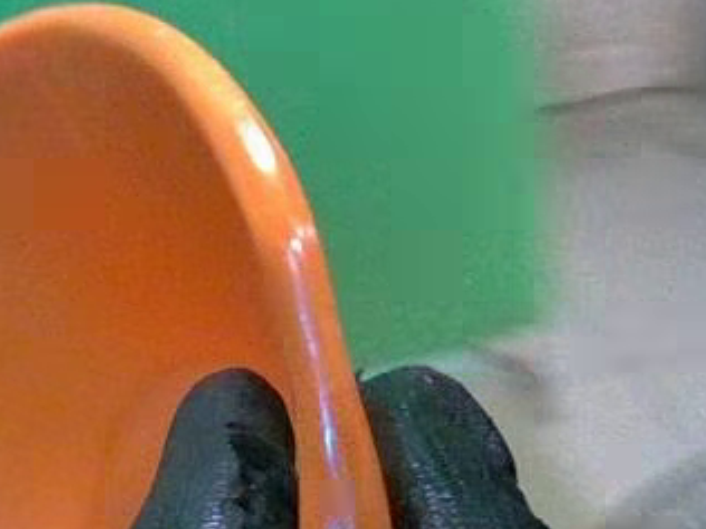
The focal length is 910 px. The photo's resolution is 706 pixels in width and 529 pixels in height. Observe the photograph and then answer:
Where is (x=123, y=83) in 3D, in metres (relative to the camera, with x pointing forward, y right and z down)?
(0.104, -0.027, -0.021)

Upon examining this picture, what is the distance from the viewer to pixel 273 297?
0.074 m

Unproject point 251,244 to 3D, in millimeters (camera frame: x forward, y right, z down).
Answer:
(80, -9, -2)

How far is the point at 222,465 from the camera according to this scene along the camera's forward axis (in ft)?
0.241

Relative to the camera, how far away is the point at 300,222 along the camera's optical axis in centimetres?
8.0

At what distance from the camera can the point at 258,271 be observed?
77 mm

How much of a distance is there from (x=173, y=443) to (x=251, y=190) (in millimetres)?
24

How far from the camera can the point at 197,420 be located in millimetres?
80

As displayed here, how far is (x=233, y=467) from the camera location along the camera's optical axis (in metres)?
0.073

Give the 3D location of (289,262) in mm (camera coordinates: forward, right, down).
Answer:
(75, -5, 0)

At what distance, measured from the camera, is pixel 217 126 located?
3.49 inches

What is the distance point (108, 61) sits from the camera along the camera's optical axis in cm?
10.4

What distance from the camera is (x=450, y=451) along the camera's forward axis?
0.245 ft
